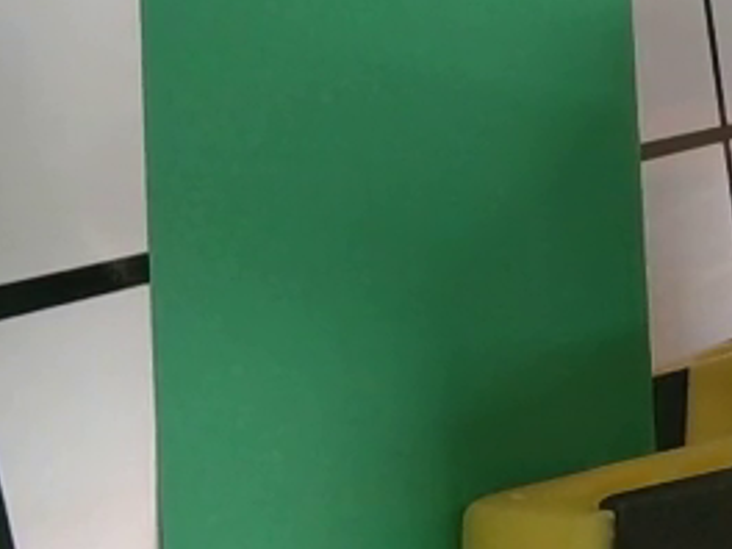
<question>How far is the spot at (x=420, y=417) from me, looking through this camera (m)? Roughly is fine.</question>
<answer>The depth is 0.17 metres.</answer>
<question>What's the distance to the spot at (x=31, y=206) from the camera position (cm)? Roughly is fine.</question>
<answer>I'd say 14 centimetres.</answer>
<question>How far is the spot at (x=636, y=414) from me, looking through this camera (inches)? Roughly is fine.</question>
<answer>The camera is 7 inches from the spot at (x=636, y=414).</answer>
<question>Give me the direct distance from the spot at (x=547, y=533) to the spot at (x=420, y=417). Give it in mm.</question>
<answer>roughly 35 millimetres</answer>
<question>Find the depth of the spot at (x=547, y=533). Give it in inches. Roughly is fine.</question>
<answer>I'd say 5 inches.</answer>
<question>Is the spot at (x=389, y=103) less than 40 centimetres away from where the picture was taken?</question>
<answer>yep</answer>
